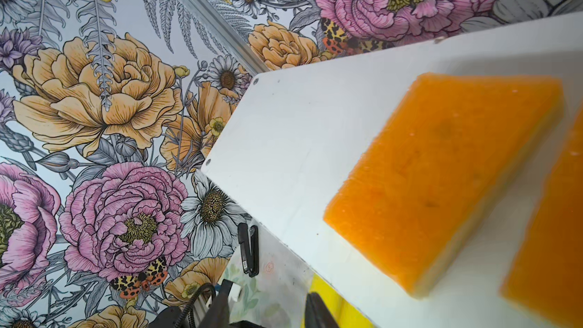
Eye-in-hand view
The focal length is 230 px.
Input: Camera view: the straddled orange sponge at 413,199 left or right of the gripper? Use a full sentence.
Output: Relative to the gripper, the straddled orange sponge at 413,199 is on the right.
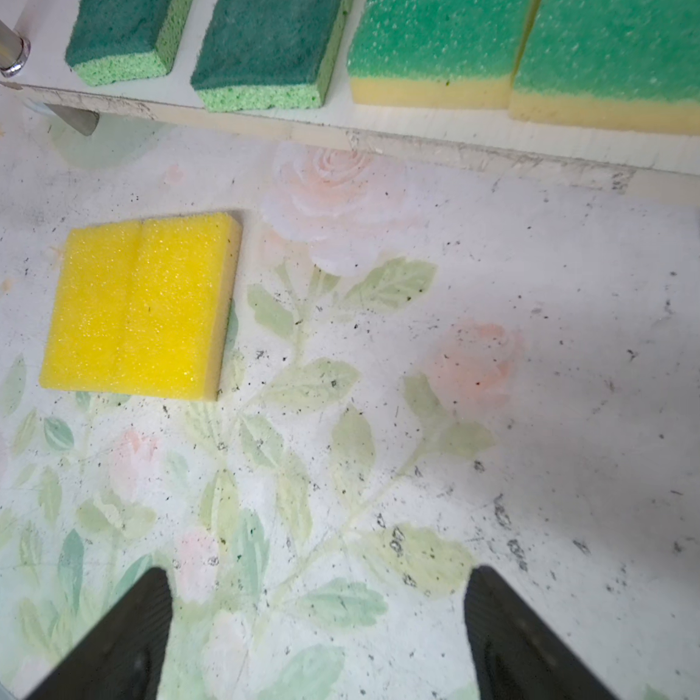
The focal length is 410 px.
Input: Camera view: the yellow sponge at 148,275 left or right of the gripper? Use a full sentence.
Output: Relative to the gripper, the yellow sponge at 148,275 is on the left.
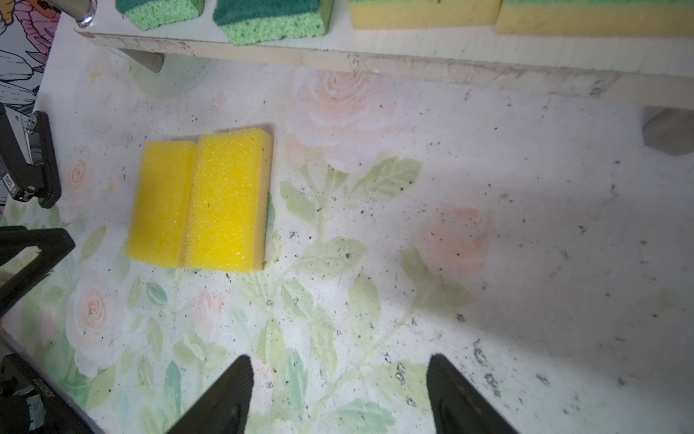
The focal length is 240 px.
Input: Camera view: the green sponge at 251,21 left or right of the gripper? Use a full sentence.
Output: Relative to the gripper, the green sponge at 251,21 is on the left.
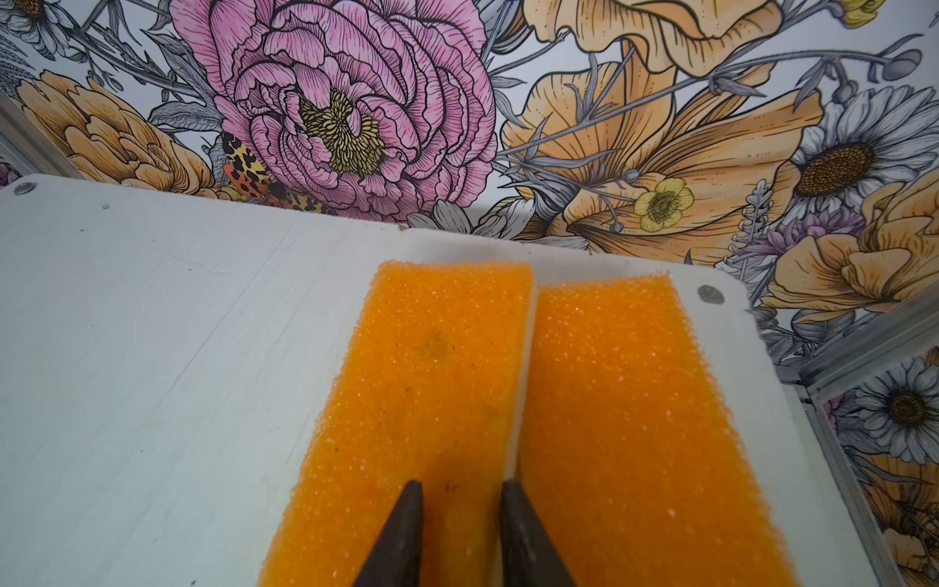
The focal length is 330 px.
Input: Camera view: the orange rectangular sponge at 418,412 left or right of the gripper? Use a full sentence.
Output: Relative to the gripper, the orange rectangular sponge at 418,412 is on the left.
